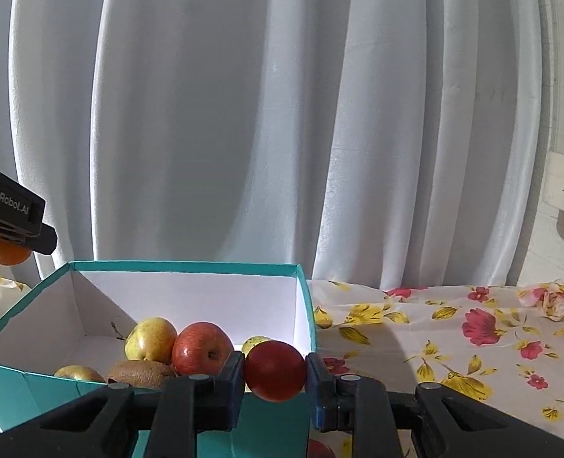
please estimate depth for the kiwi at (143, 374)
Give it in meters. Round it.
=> 0.31m.
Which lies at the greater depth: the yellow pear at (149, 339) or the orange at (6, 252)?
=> The yellow pear.
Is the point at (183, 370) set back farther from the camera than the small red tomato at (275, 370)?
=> Yes.
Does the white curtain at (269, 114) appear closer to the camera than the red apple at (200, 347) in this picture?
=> No.
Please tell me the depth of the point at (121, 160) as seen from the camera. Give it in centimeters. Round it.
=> 46cm.
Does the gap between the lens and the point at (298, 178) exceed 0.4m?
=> Yes.
